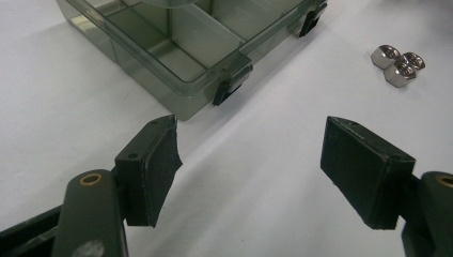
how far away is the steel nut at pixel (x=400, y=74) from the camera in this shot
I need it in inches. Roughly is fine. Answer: 8
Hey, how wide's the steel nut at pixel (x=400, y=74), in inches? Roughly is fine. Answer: 1
